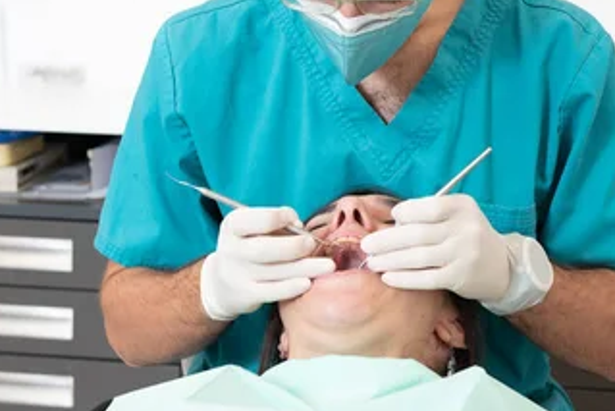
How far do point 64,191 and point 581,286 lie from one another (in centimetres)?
110

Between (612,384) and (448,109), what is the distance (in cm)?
87

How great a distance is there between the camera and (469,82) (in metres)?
1.47

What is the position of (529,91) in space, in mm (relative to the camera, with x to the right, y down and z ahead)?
(235, -120, 1460)

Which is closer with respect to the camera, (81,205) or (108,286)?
(108,286)

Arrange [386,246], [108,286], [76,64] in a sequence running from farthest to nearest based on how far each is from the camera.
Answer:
[76,64]
[108,286]
[386,246]

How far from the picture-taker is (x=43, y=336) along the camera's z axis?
224 cm

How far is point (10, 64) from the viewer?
8.84 ft

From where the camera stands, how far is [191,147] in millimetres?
1514

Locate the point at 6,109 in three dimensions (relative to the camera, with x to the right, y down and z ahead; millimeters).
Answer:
(-506, -163, 2367)

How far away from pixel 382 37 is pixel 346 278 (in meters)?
0.24

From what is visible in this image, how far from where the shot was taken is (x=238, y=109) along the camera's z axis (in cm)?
151

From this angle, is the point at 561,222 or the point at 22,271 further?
the point at 22,271

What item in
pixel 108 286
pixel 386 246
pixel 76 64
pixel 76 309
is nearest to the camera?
pixel 386 246

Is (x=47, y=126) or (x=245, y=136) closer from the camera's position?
(x=245, y=136)

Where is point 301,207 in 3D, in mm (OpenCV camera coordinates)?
(-6, 2, 1496)

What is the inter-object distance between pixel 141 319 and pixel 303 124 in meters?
0.27

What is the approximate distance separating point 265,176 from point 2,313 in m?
0.89

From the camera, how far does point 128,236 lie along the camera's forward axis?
1.52m

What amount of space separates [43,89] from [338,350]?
1.39m

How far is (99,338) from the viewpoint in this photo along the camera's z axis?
2.23 metres

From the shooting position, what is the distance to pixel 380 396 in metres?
1.32

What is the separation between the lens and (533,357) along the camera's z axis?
4.98ft
